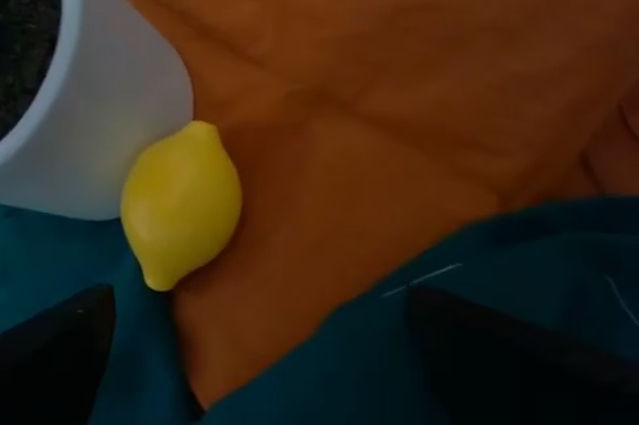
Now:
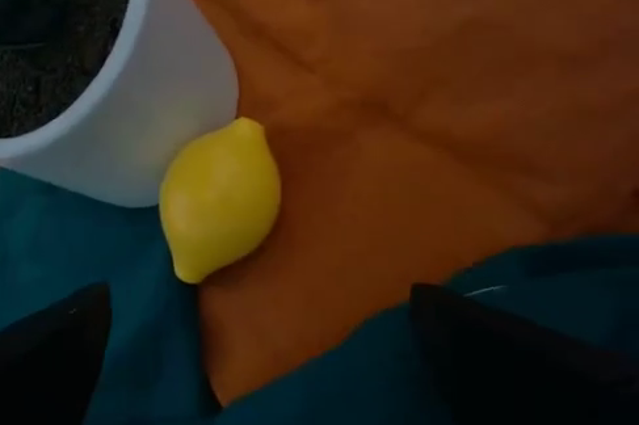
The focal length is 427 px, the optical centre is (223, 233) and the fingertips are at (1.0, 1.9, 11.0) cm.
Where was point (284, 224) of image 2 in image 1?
[247, 223]
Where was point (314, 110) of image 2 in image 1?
[267, 107]
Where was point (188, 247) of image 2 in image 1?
[154, 254]
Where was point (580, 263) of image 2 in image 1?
[533, 230]
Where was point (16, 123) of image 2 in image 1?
out of view
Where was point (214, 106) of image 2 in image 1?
[169, 112]
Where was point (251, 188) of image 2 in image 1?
[210, 189]
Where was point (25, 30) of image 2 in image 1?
out of view
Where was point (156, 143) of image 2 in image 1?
[111, 154]
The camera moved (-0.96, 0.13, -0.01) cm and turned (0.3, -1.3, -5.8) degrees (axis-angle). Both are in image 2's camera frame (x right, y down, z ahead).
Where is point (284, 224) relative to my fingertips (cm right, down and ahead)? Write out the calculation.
Same point in image 1: (247, 223)
Lens distortion: small
With the camera's turn undone = (247, 223) rotated by (-0.3, 1.3, 5.8) degrees = (257, 228)
Parallax in x = 257 − 284 = -27 px
Pixels from centre = 257 − 223 = 34 px
Depth = (focal length × move right − pixels from centre × move ahead) / parallax = (427 × (-0.96) − 34 × (-0.01)) / (-27) = (-409.92 − (-0.34)) / (-27) = -409.58 / (-27) = 15.2 cm
Right of the camera = (x − centre x) × depth / focal length = (284 − 223) × 15.2 / 427 = 2.2 cm
Down from the camera = (y − centre y) × depth / focal length = (224 − 233) × 15.2 / 427 = -0.3 cm
From the fingertips = (right, down, depth) − fingertips = (2.2, -0.3, 15.2) − (1.0, 1.9, 11.0) = (1.2, -2.2, 4.2) cm
Between the fingers? no
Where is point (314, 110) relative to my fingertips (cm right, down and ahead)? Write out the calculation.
Same point in image 1: (267, 107)
Lens distortion: small
With the camera's turn undone = (267, 107) rotated by (-0.3, 1.3, 5.8) degrees = (289, 115)
Parallax in x = 289 − 314 = -25 px
Pixels from centre = 289 − 223 = 66 px
Depth = (focal length × move right − pixels from centre × move ahead) / parallax = (427 × (-0.96) − 66 × (-0.01)) / (-25) = (-409.92 − (-0.66)) / (-25) = -409.26 / (-25) = 16.4 cm
Right of the camera = (x − centre x) × depth / focal length = (314 − 223) × 16.4 / 427 = 3.5 cm
Down from the camera = (y − centre y) × depth / focal length = (110 − 233) × 16.4 / 427 = -4.7 cm
From the fingertips = (right, down, depth) − fingertips = (3.5, -4.7, 16.4) − (1.0, 1.9, 11.0) = (2.5, -6.6, 5.4) cm
Between the fingers? no
